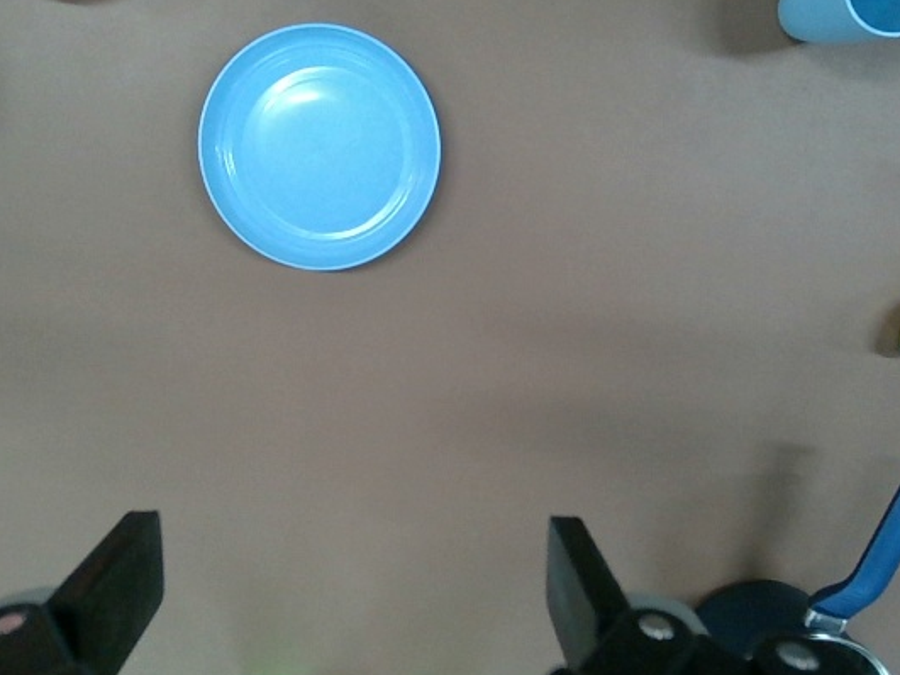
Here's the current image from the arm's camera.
How far is the blue plate at 319,141 displaced sideways from the gripper fingers? -> 6 cm left
What's the remaining forward stroke to the blue plate at 319,141? -> 41 cm
